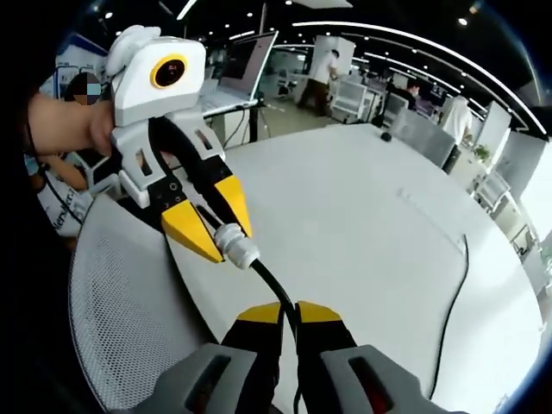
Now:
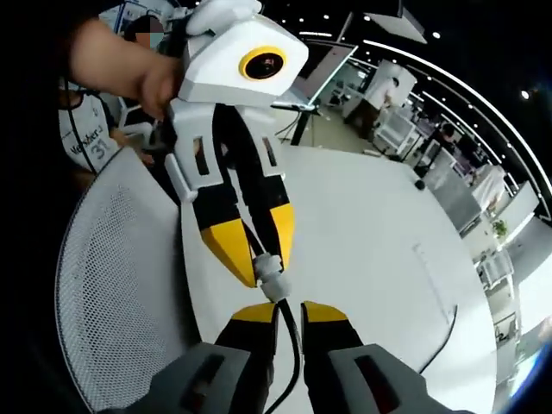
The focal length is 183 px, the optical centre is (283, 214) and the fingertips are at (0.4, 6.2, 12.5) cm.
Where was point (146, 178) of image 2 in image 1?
[125, 216]
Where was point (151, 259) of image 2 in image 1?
[151, 284]
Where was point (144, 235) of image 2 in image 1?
[139, 266]
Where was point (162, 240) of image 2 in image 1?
[157, 265]
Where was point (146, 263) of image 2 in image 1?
[147, 288]
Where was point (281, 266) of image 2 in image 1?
[243, 233]
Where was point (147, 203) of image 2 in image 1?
[133, 238]
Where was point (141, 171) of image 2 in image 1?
[118, 210]
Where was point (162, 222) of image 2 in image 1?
[152, 251]
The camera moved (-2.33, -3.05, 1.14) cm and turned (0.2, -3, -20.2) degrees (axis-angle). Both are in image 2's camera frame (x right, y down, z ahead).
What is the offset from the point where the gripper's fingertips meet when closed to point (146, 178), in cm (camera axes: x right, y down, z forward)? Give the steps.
Same point in image 1: (125, 216)
Lens distortion: too large to triangulate
Depth by eye ≈ 21.9 cm
Right of the camera ≈ -21.2 cm
Down from the camera ≈ -5.4 cm
Offset = (right, down, depth) − fingertips = (-21.2, -5.4, 21.9) − (0.4, 6.2, 12.5) = (-21.6, -11.6, 9.4) cm
Is that point where the fingertips would close? no
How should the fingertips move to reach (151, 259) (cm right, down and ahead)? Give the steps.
Same point in image 1: (151, 284)
Lens distortion: too large to triangulate
Depth by eye ≈ 21.2 cm
Right of the camera ≈ -19.5 cm
Down from the camera ≈ 6.6 cm
Offset = (right, down, depth) − fingertips = (-19.5, 6.6, 21.2) − (0.4, 6.2, 12.5) = (-19.9, 0.4, 8.7) cm
Is that point where the fingertips would close? no
